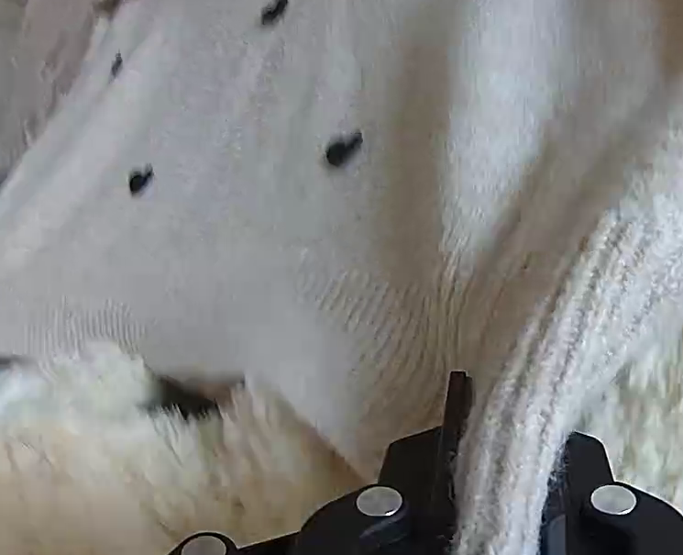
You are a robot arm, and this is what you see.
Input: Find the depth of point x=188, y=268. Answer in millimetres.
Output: 289 mm
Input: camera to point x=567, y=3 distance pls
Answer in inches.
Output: 6.9 in
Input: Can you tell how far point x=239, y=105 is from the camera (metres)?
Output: 0.296 m
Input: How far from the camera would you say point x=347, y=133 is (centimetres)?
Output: 24.0 cm
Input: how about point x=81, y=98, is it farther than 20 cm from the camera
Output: Yes
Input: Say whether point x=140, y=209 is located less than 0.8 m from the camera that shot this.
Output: Yes
